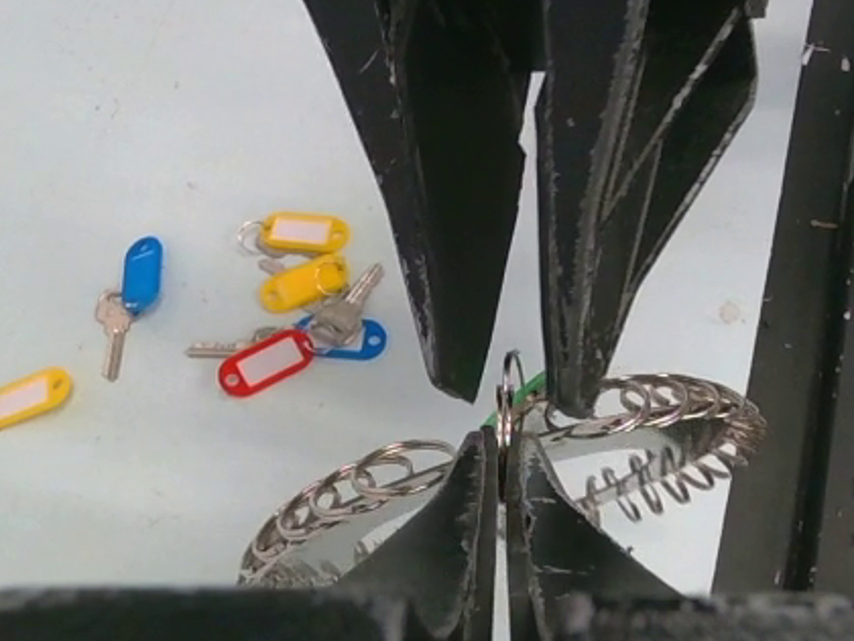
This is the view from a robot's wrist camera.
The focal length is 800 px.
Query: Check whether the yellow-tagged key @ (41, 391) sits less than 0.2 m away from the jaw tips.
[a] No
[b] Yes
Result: [a] No
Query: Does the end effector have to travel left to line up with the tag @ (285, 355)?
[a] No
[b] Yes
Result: [b] Yes
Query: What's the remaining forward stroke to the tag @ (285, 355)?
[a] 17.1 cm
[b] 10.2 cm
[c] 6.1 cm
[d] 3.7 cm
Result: [a] 17.1 cm
